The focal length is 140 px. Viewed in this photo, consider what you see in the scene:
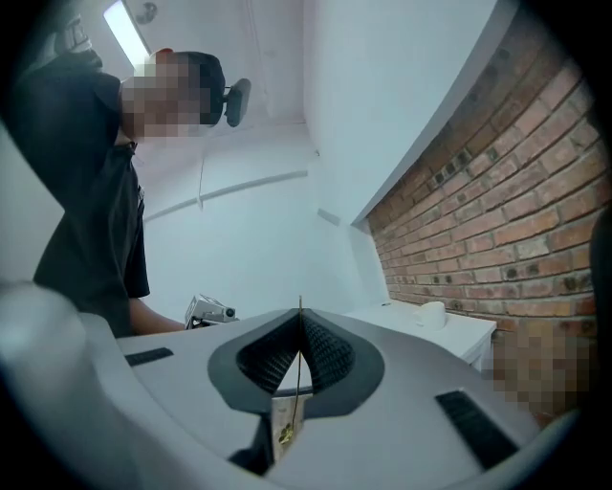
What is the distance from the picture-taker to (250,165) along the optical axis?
56.63 inches

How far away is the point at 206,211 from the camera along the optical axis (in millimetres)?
1330

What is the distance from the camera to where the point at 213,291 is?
1.129 m

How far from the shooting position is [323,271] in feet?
3.844

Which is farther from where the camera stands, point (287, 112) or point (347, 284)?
point (287, 112)

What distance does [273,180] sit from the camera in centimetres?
141.9

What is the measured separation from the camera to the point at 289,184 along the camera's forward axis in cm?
141.1

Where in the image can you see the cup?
(433, 313)

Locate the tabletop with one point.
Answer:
[460,329]

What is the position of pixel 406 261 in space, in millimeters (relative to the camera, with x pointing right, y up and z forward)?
(602, -118, 753)

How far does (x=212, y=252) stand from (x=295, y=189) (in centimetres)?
101.4

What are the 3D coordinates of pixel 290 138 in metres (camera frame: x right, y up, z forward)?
(-0.191, 1.281, 1.557)

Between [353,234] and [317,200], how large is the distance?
0.438m

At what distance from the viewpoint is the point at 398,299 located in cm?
87.5

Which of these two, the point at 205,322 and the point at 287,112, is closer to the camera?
the point at 205,322

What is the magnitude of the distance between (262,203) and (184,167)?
1.370m

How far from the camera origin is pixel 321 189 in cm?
131.0

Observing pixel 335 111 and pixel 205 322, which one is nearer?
pixel 205 322

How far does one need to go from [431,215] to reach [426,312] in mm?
411
